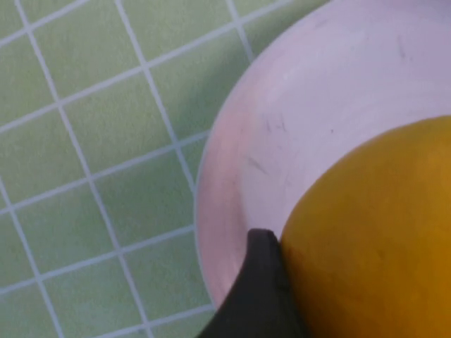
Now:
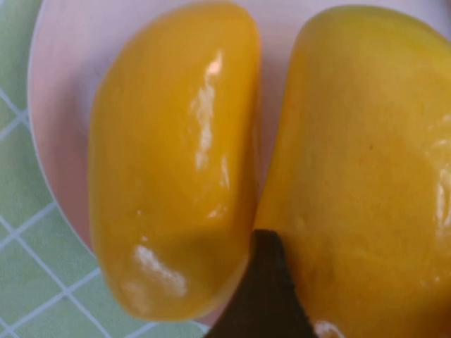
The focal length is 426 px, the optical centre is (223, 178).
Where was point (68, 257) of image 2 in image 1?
[162, 290]
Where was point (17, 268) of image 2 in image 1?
[103, 286]
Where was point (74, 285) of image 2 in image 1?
[155, 321]
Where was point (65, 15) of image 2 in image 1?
[271, 70]
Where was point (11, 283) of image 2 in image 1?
[90, 300]
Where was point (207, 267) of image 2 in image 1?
out of view
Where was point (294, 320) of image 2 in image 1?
on the gripper
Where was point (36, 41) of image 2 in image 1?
[240, 84]
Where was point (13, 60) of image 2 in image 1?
[189, 93]
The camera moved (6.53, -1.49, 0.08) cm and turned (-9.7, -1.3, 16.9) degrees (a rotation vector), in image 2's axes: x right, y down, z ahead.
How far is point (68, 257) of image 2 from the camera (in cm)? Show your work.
In image 1: (162, 290)
Lens distortion: small
With the camera's turn undone = (162, 290) rotated by (9.7, 1.3, -16.9) degrees = (197, 227)
Disparity in x = 197 - 68 = 129 px
Pixels from centre = 197 - 223 = -26 px
Depth = (focal length * move right - pixels from centre * move ahead) / disparity = (426 * 6.53 - (-26) * 0.08) / 129 = (2781.78 - (-2.08)) / 129 = 2783.86 / 129 = 21.6 cm
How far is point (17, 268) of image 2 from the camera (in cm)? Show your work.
In image 1: (103, 286)
Lens distortion: small
With the camera's turn undone = (103, 286) rotated by (9.7, 1.3, -16.9) degrees = (142, 240)
Disparity in x = 142 - 17 = 125 px
Pixels from centre = 142 - 223 = -81 px
Depth = (focal length * move right - pixels from centre * move ahead) / disparity = (426 * 6.53 - (-81) * 0.08) / 125 = (2781.78 - (-6.48)) / 125 = 2788.26 / 125 = 22.3 cm
